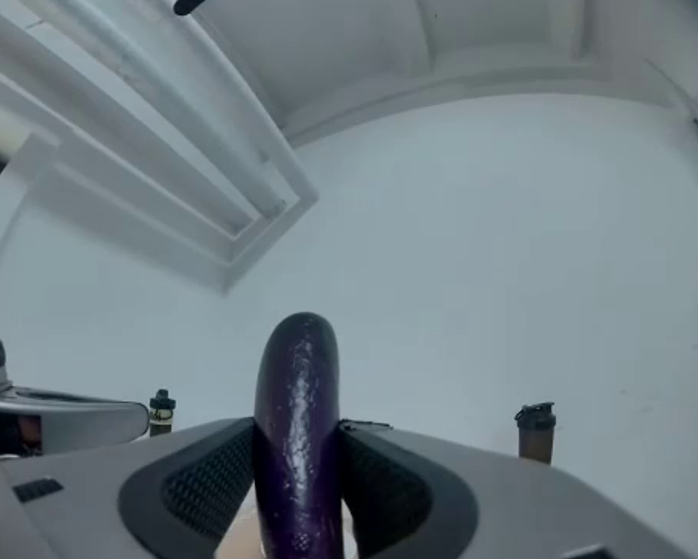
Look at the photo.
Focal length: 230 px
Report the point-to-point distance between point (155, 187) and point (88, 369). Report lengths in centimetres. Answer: 78.7 centimetres
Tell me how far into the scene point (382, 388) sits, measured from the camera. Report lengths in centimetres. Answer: 71.7 centimetres
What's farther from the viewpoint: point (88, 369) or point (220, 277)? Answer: point (220, 277)
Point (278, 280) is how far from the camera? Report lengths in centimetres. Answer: 97.5 centimetres
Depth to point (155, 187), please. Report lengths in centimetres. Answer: 77.4 centimetres
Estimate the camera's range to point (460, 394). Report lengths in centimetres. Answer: 65.1 centimetres
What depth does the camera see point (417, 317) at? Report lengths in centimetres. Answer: 77.1 centimetres
